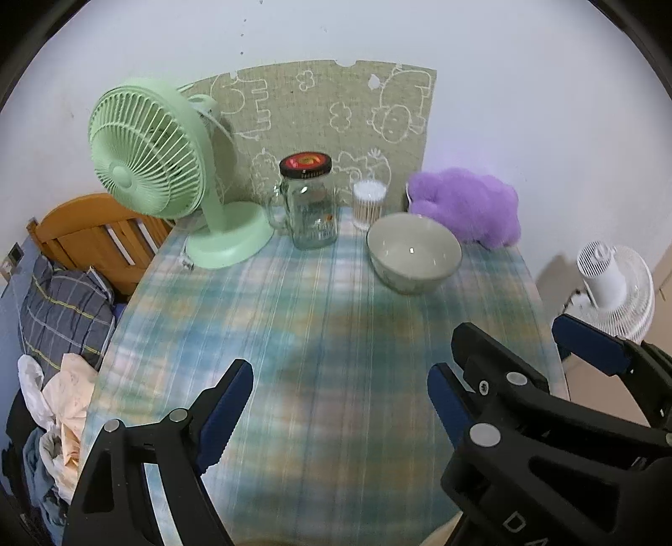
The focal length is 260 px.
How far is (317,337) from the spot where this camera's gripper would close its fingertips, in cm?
18.3

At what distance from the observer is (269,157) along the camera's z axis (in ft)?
1.345

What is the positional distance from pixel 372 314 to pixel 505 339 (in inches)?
7.62

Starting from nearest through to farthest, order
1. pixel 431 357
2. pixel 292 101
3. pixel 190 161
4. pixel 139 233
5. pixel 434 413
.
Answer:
pixel 190 161, pixel 434 413, pixel 431 357, pixel 292 101, pixel 139 233

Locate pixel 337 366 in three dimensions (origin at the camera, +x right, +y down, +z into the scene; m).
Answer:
(-0.001, 0.084, 0.288)

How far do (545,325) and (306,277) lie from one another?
38.4 cm

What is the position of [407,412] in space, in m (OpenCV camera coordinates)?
(0.075, 0.129, 0.253)

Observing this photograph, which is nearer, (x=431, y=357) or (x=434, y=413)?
(x=434, y=413)

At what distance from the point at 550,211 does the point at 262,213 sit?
0.620 m

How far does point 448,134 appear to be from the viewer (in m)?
0.346

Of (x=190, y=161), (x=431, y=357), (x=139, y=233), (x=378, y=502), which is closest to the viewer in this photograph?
(x=378, y=502)

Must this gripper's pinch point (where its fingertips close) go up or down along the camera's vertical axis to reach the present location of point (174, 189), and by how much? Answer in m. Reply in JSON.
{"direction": "up", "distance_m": 0.153}

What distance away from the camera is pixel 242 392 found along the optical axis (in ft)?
0.326

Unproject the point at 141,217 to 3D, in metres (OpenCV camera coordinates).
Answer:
(-0.472, -0.181, 0.466)

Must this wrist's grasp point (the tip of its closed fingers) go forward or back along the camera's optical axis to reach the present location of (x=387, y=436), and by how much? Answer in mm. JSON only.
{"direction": "forward", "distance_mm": 107}

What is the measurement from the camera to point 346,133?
0.370 m

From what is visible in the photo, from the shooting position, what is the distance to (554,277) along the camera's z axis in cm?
56.7

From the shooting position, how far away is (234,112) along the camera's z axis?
1.102ft

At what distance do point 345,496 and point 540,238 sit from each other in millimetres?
655

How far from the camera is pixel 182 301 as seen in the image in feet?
1.129

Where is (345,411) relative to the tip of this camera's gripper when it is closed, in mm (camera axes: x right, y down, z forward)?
(7, 92, 126)

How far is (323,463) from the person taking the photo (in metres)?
0.221

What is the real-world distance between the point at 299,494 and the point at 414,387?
17.3 centimetres

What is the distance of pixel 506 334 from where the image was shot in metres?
0.304

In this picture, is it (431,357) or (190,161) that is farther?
(431,357)

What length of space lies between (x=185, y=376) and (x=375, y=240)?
11.99 inches
